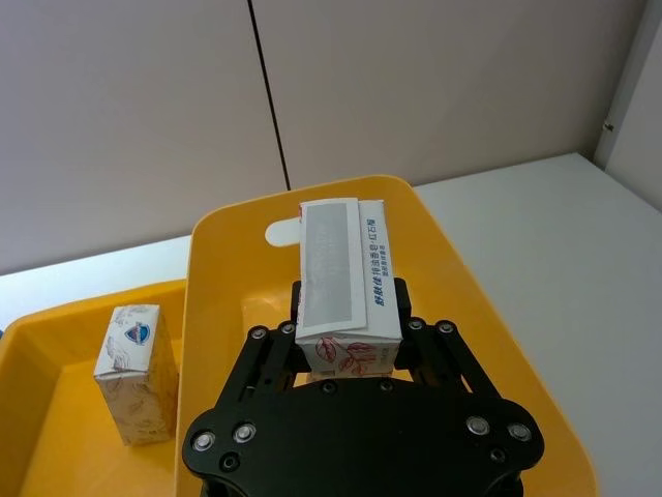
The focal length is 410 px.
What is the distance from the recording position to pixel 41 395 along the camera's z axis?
0.33m

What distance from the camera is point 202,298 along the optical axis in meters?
0.30

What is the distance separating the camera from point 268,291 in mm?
385

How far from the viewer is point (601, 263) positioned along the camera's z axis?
0.40 m

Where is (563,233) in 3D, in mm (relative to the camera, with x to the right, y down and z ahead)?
(248, -14, 434)

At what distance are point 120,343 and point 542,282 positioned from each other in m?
0.36

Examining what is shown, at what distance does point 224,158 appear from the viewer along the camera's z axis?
433mm

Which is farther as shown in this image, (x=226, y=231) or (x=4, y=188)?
(x=4, y=188)

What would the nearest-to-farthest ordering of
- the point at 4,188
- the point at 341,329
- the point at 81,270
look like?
the point at 341,329
the point at 4,188
the point at 81,270

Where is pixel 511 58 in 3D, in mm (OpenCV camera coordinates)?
(188, -198, 423)

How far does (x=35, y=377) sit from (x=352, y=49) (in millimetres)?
398

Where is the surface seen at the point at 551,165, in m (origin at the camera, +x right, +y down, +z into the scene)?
(0.285, -0.106, 0.525)

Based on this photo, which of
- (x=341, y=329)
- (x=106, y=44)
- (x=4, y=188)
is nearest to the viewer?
(x=341, y=329)

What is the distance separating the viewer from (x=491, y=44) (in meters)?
0.41

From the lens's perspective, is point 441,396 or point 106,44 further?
point 106,44

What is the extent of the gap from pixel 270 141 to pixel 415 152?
6.68 inches

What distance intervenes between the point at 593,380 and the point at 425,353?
253 mm

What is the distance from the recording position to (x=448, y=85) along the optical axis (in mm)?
427

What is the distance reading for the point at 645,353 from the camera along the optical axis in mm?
323

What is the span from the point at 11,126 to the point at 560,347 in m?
0.52

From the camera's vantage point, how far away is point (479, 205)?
1.570 feet

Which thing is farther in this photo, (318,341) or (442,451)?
(318,341)

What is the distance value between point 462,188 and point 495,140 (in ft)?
0.23
